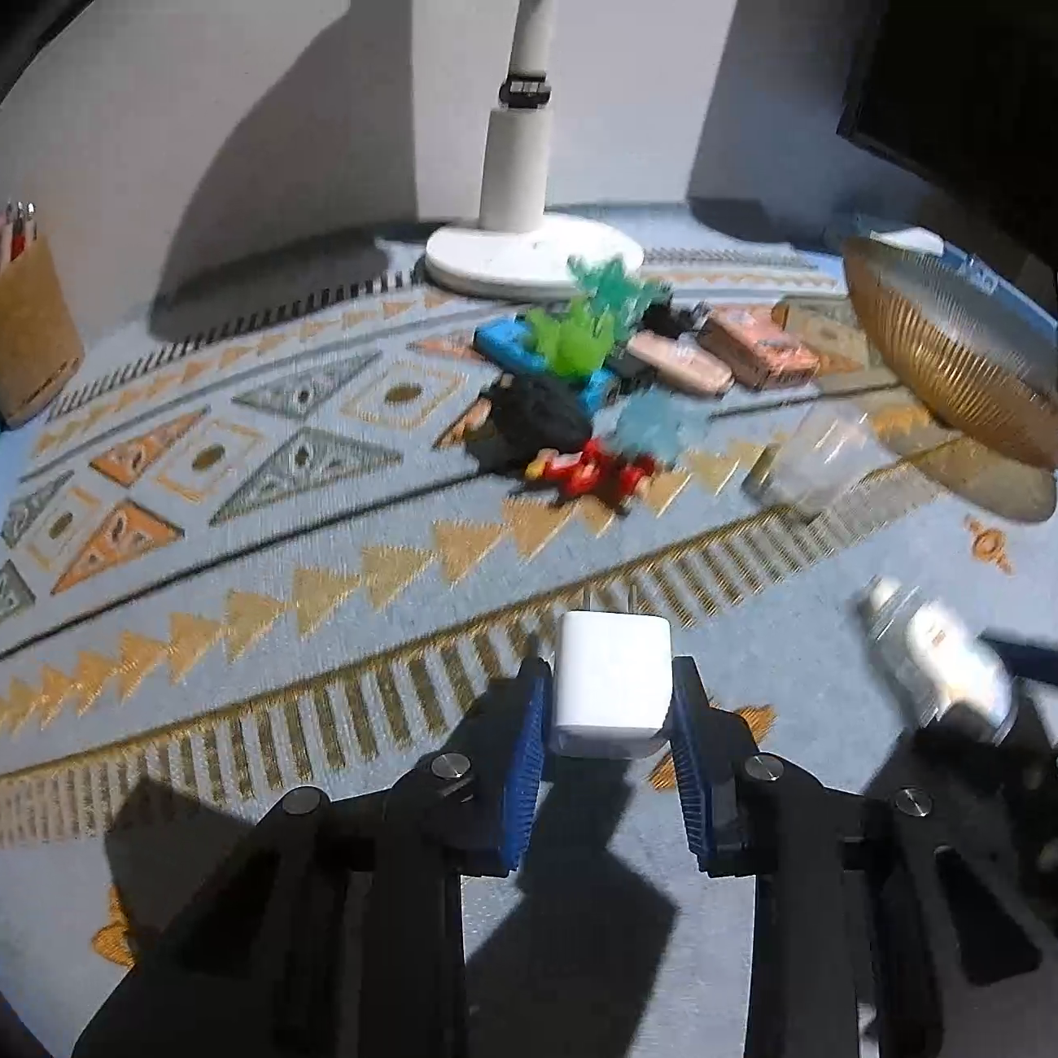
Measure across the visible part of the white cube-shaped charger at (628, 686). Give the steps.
Actual size ≈ 2.6 cm
Edges: (553, 681), (672, 689)
Apparent size = √((672 - 553)² + (689 - 681)²) = 119 px
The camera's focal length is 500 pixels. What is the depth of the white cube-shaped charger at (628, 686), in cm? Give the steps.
Distance = focal length × actual size / apparent size = 500 × 2.6 / 119 = 10.9 cm
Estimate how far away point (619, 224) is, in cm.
40.3
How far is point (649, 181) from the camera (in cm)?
39.8
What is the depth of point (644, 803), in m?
0.123
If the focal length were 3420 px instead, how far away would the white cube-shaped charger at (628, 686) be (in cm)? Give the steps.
Distance = focal length × actual size / apparent size = 3420 × 2.6 / 119 = 74.7 cm
